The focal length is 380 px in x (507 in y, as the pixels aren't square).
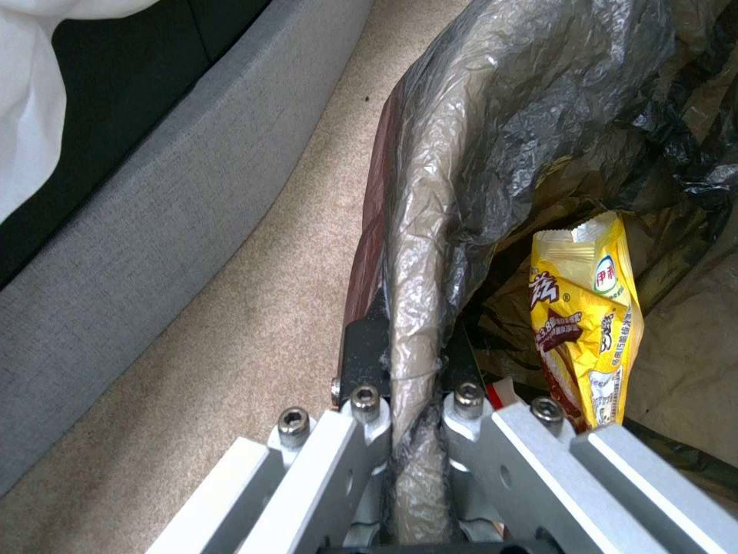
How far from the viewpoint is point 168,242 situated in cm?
48.0

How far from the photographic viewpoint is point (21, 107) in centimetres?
25.6

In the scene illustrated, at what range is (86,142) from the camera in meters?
0.365

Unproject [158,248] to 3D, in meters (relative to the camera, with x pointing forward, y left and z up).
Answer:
(0.473, 0.266, 0.030)

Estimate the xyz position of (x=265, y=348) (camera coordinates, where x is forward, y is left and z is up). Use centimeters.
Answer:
(51.5, 14.1, -7.1)

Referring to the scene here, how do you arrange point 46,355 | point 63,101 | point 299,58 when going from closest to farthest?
point 63,101, point 46,355, point 299,58

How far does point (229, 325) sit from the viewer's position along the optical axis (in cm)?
53.3

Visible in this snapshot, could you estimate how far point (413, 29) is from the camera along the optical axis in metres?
0.856

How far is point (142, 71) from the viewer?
39.5 cm

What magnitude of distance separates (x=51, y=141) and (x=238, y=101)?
250mm

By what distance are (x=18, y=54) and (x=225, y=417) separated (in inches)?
13.38

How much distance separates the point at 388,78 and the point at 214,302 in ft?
1.595

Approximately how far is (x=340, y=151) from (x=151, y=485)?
0.478 m

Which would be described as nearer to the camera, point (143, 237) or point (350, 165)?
point (143, 237)

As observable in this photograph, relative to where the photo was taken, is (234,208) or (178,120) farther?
(234,208)

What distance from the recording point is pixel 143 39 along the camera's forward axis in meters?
0.384

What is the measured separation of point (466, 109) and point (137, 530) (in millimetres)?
496

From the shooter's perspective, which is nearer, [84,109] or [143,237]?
[84,109]

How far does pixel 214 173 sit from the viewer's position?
500 millimetres

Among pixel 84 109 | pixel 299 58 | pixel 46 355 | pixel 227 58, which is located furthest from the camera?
pixel 299 58

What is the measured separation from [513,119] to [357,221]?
0.471 metres

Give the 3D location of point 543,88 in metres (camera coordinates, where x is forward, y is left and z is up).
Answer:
(0.134, -0.063, 0.052)

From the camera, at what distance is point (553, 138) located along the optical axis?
0.139 metres
